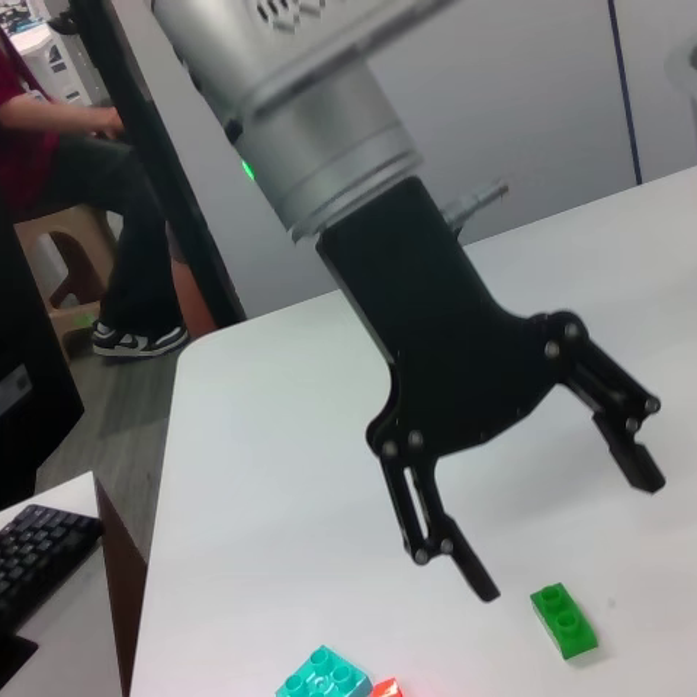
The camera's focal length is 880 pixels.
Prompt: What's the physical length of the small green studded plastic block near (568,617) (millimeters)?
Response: It's about 31 mm long.

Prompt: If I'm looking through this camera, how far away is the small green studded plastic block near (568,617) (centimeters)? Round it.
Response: I'd estimate 37 cm.

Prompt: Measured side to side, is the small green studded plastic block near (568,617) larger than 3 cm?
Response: no

